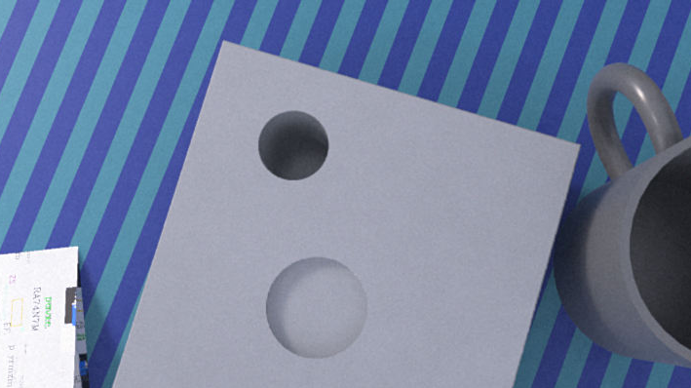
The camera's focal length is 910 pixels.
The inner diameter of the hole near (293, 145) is 2.5 centimetres.
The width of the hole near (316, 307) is 3.5 centimetres.
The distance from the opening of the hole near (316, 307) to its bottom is 0.3 centimetres.
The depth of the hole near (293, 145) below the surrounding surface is 4.7 centimetres.
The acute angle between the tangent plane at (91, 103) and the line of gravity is 90°.
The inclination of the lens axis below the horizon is 82°.
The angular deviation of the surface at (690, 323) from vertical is 90°.
